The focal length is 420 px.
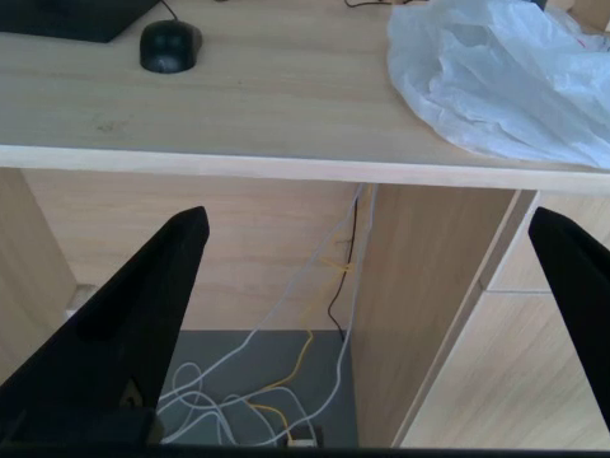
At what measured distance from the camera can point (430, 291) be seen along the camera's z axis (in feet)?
1.766

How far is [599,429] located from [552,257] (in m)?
0.802

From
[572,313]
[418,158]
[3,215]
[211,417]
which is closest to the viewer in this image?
[572,313]

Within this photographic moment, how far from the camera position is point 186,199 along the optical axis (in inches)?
35.48

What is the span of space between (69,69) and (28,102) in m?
0.068

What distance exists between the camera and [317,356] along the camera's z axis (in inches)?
45.84

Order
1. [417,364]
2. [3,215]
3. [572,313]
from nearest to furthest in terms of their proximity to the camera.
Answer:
[572,313] → [417,364] → [3,215]

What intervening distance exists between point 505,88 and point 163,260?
28.6 cm

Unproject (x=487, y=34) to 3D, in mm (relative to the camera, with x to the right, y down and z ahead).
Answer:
(134, -142, 296)

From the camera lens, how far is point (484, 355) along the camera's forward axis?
0.492m

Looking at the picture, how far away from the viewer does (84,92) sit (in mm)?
353

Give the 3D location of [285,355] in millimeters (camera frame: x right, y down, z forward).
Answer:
(-53, 354, 1168)

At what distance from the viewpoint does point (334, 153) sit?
0.299m

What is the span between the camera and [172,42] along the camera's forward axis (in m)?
0.389

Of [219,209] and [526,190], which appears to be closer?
[526,190]

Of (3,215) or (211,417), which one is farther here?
(211,417)

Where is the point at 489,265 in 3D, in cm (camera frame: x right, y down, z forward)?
(18.0, 3.5, 39.1)

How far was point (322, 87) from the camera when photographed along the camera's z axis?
15.27 inches

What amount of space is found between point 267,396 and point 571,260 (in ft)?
3.586

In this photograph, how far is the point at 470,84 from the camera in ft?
1.029

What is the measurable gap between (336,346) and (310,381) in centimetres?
12.2

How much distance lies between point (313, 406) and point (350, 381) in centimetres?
12.0
